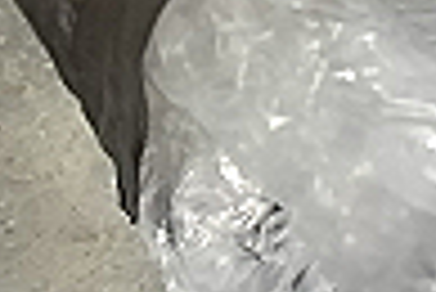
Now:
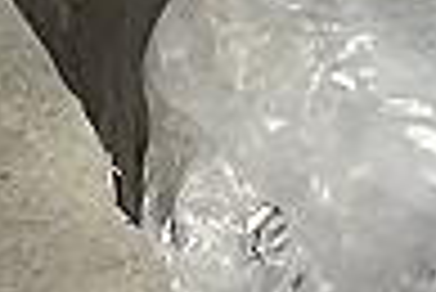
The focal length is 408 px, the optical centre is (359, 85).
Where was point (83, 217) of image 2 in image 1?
[65, 185]
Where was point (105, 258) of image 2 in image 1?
[80, 229]
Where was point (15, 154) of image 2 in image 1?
[10, 110]
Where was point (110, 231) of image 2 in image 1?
[89, 202]
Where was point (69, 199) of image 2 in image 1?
[55, 164]
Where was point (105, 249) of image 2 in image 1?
[81, 219]
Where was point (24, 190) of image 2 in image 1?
[12, 149]
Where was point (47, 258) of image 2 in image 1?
[21, 219]
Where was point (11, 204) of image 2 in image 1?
out of view
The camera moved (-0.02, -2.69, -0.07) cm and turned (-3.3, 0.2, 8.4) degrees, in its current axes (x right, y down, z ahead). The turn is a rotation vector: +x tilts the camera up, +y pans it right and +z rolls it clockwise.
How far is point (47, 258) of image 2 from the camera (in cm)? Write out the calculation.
Same point in image 1: (21, 219)
Lens distortion: small
With the camera's turn undone = (21, 219) rotated by (3.3, -0.2, -8.4) degrees = (47, 241)
Shift in y = 241 - 258 = -17 px
Pixels from centre = 241 - 85 = 156 px
Depth = (focal length · move down - pixels from centre · move ahead) / shift = (408 · (-2.69) - 156 · (-0.07)) / (-17) = (-1097.52 - (-10.92)) / (-17) = -1086.6 / (-17) = 63.9 cm
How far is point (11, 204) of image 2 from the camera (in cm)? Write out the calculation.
Same point in image 1: out of view, so can't triangulate
Depth by eye ≈ 61.4 cm
